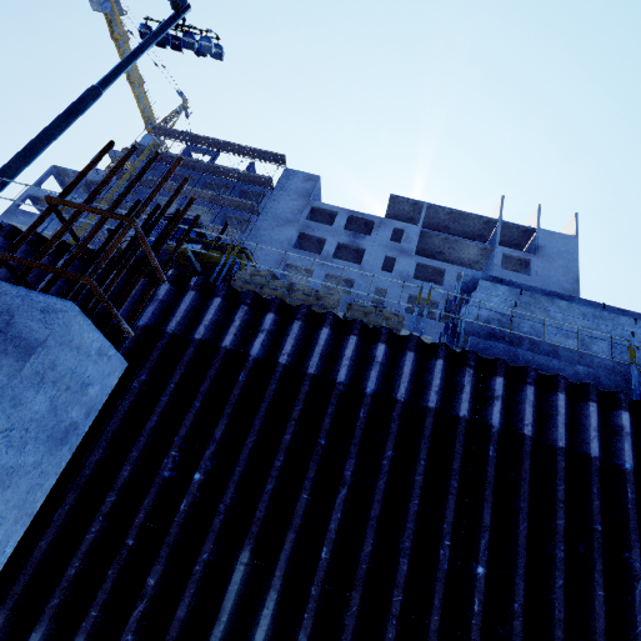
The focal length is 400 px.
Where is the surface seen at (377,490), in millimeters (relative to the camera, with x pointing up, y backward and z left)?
(-2408, -5500, -818)

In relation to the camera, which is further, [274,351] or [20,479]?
[274,351]

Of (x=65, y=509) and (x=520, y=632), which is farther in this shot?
(x=65, y=509)

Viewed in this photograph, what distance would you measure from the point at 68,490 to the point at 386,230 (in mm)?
38878

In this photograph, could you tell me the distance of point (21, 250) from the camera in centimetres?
772

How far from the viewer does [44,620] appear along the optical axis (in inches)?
183

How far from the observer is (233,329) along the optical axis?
686 cm

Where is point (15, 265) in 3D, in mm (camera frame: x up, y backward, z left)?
(992, -7594, 5618)

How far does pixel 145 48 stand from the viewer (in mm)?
13354

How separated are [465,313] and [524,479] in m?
3.84

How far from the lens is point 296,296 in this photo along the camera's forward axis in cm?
847

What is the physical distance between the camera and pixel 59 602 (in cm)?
475

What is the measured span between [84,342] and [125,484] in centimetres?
452

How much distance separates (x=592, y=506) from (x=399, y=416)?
2.95m

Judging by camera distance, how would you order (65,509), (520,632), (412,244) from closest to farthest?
(520,632) < (65,509) < (412,244)

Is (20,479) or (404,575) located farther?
(404,575)

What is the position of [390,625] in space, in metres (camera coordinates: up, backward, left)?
(-3.73, -4.66, -0.86)

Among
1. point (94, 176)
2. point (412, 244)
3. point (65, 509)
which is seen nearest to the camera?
point (65, 509)

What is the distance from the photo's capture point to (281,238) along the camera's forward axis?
132 feet

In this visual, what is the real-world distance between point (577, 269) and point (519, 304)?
3786 centimetres

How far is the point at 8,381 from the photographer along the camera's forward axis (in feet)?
5.14

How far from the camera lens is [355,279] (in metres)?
37.7

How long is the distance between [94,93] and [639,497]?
15553 mm
